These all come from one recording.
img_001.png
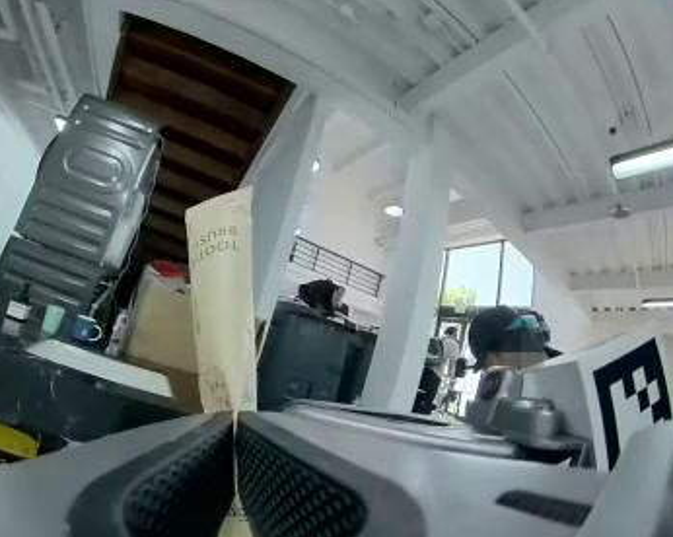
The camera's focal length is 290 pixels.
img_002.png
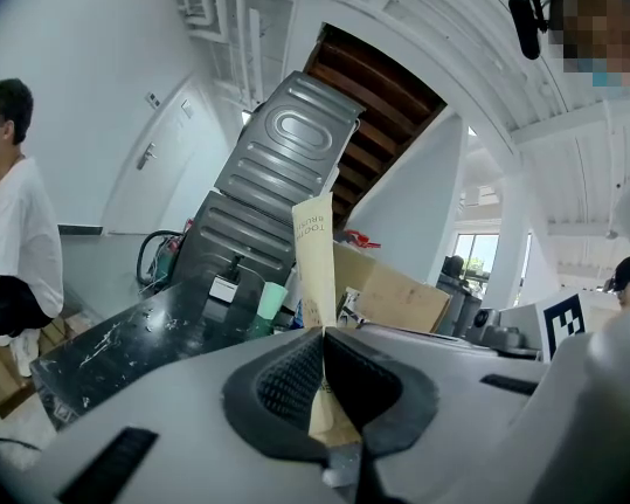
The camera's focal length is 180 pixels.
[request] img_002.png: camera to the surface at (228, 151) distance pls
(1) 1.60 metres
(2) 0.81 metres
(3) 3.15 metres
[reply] 3
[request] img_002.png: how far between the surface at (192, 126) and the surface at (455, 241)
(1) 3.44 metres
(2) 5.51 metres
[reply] 2
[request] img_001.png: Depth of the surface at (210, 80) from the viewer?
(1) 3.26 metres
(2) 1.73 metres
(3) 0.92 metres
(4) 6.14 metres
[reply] 2
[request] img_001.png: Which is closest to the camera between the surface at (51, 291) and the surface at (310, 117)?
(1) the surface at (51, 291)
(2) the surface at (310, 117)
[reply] 1
